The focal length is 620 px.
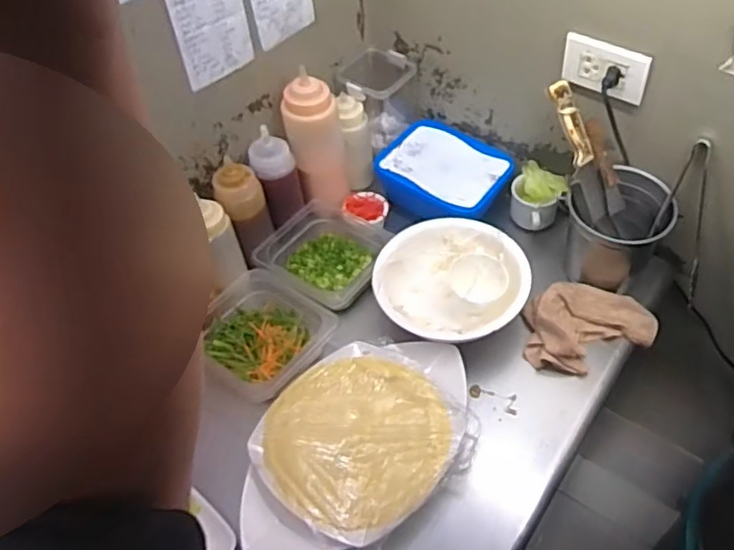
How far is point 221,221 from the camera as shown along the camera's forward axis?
88.8cm

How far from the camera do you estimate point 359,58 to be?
3.486 feet

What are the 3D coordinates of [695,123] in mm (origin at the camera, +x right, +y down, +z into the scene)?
(443, -205, 774)

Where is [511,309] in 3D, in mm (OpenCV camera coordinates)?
(201, 48, 832)

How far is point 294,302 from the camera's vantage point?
0.931 meters

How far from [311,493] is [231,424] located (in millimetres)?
136

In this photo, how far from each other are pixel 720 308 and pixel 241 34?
82.7cm

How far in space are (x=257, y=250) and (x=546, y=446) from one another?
501mm

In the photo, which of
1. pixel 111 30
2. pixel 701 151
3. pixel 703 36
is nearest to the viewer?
pixel 111 30

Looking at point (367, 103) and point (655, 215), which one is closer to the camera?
point (655, 215)

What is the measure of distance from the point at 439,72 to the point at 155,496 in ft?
2.850

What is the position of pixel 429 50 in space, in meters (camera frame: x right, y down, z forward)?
(0.104, -0.361, 0.991)

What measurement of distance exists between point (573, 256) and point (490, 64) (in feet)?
1.068

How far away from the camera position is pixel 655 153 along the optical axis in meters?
0.835

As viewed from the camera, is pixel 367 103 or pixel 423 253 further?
pixel 367 103

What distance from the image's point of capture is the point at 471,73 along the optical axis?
0.976 m

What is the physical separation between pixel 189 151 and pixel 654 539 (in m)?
1.224

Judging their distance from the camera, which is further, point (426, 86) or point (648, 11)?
point (426, 86)

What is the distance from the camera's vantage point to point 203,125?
86.4cm

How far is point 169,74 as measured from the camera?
31.21 inches

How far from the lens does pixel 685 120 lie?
780 mm

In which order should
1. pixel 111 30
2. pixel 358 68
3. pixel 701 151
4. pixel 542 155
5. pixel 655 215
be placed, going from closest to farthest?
1. pixel 111 30
2. pixel 701 151
3. pixel 655 215
4. pixel 542 155
5. pixel 358 68

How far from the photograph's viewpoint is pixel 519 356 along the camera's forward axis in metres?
0.861
